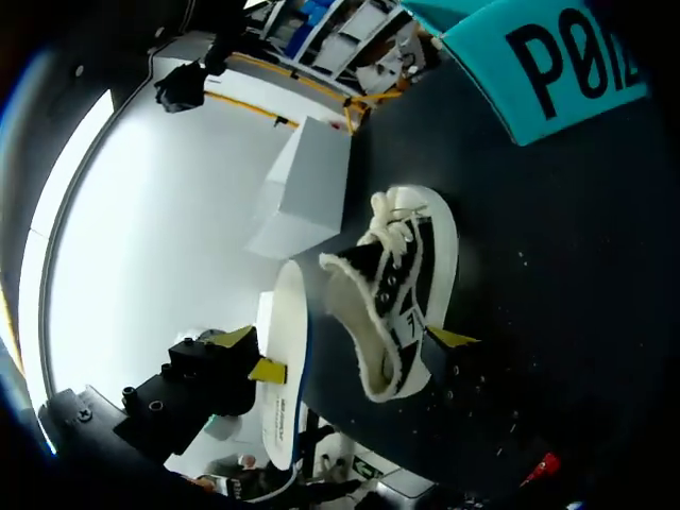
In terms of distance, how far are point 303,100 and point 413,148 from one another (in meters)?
2.025

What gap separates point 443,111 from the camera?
29.1 centimetres

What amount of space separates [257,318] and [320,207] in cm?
125.4

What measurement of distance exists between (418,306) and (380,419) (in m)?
0.182

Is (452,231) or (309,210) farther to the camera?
(309,210)

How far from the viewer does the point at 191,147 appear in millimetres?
1345

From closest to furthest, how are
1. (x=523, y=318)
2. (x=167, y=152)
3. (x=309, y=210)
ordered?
1. (x=523, y=318)
2. (x=309, y=210)
3. (x=167, y=152)

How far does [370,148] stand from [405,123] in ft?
0.358

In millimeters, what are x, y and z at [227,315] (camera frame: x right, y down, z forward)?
(-780, 430, 1363)

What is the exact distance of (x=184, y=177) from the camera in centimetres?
130.7

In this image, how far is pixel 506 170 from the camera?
192mm

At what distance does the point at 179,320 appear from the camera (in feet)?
3.822

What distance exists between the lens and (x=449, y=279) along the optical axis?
0.224 metres

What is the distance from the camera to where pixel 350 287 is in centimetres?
25.7

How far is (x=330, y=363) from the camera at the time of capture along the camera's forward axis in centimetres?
38.1

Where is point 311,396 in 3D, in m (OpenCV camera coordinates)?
(-0.063, 0.304, 0.401)

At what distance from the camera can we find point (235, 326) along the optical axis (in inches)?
54.17

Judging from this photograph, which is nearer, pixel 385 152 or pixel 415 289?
pixel 415 289

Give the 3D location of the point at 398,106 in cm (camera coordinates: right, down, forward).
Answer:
(12.4, -31.5, 40.3)

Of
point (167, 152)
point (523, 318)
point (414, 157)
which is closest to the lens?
point (523, 318)

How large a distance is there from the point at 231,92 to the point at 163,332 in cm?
202.5

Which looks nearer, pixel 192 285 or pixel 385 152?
pixel 385 152

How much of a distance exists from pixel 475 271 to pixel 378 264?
0.357ft
